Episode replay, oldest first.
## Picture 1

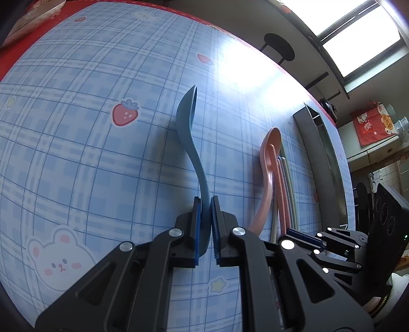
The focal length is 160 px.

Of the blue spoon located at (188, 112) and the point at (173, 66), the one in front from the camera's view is the blue spoon located at (188, 112).
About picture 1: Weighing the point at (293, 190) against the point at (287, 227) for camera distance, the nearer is the point at (287, 227).
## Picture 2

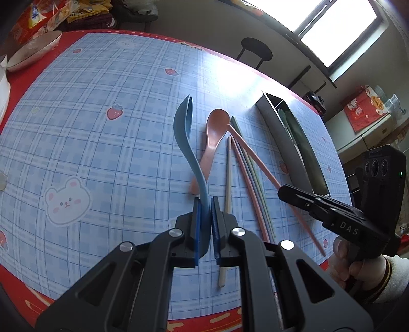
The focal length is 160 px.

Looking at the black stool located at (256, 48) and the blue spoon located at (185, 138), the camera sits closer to the blue spoon.
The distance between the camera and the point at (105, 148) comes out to 169 mm.
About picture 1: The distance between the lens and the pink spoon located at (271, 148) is 178 mm.
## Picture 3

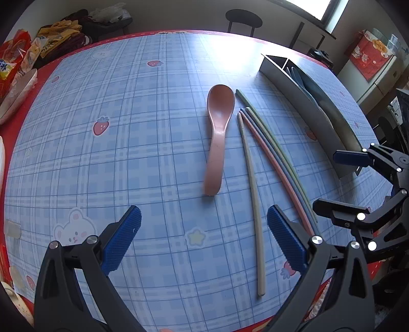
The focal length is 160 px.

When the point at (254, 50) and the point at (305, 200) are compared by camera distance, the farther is the point at (254, 50).
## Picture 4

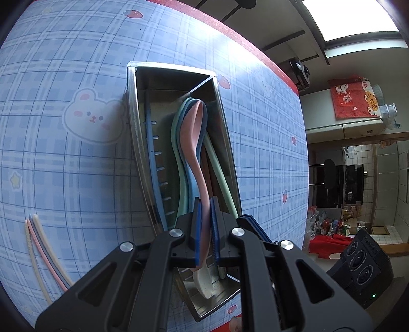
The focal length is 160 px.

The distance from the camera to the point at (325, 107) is 1231 mm.
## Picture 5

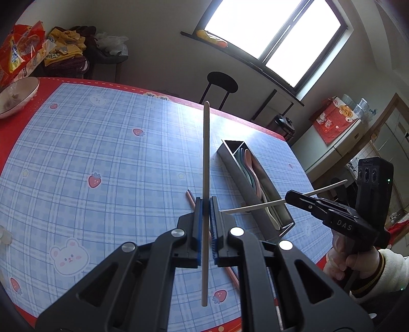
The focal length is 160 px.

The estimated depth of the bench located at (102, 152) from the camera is 261 mm.
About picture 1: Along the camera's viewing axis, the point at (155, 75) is 152 mm out.
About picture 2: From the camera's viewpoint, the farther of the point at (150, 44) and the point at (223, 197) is the point at (150, 44).
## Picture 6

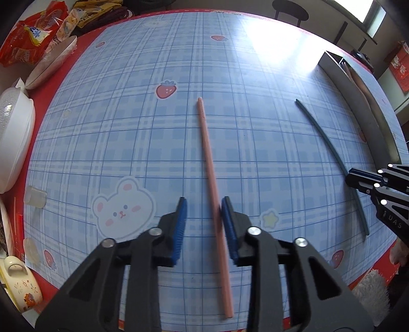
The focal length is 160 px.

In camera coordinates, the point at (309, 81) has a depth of 190 mm.
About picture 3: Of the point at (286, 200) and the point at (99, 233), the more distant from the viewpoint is the point at (286, 200).
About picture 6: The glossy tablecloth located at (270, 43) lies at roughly 220 mm from the camera.
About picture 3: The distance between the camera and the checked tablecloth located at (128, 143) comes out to 166 mm.
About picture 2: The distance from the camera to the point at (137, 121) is 205 mm.
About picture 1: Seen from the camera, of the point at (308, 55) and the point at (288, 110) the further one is the point at (308, 55).
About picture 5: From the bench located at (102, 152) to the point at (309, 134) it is 2160 mm.
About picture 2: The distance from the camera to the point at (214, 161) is 229 mm.
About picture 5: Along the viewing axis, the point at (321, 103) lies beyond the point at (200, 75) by 416 mm.
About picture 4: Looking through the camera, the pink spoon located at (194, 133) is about 128 mm away.
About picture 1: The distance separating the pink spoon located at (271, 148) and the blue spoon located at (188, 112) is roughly 110 mm.
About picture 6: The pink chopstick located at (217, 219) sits 126 mm from the camera.
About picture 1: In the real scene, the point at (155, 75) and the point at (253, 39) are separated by 1119 mm, point to point.
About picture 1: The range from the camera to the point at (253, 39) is 828 mm.
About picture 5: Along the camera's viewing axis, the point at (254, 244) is 69 mm out.
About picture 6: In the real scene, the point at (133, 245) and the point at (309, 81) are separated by 301 mm, point to point.
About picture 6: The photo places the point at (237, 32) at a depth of 225 mm.
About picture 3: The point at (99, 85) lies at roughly 202 mm from the camera.
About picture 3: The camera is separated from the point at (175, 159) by 167 mm.
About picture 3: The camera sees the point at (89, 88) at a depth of 197 mm.
